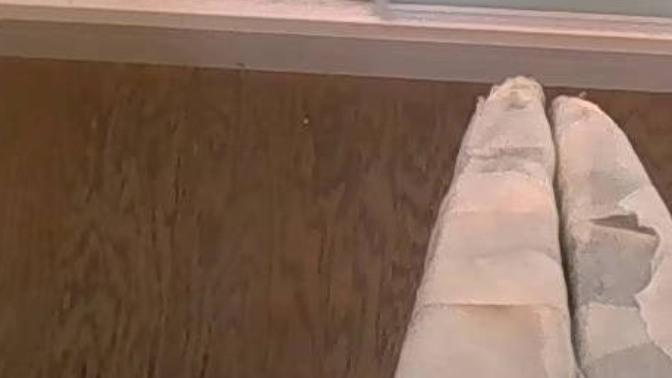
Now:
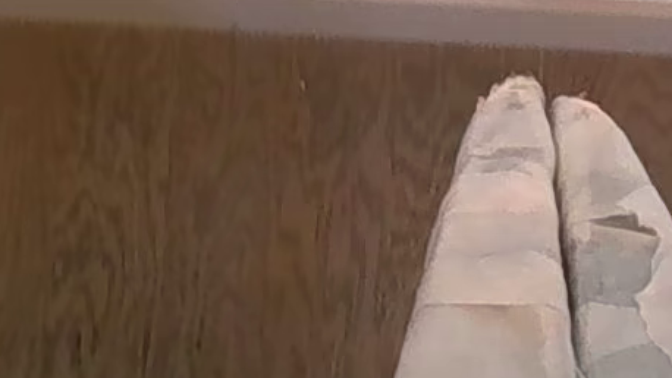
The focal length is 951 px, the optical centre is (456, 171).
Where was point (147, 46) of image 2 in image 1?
[155, 84]
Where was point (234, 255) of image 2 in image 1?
[237, 287]
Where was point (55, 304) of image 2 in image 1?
[61, 334]
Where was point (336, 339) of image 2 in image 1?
[338, 369]
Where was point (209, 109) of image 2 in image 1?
[214, 144]
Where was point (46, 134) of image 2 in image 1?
[55, 168]
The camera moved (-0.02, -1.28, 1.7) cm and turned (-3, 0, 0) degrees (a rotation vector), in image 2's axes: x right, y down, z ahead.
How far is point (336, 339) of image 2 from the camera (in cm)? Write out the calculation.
Match in image 1: (338, 369)
Lens distortion: small
With the camera's turn undone = (338, 369) rotated by (3, 0, 0) degrees = (339, 318)
Parallax in y = 318 − 339 = -21 px
Pixels from centre = 318 − 171 = 147 px
Depth = (focal length × move down − pixels from centre × move ahead) / parallax = (951 × (-1.28) − 147 × 1.7) / (-21) = (-1217.28 − 249.9) / (-21) = -1467.18 / (-21) = 69.9 cm
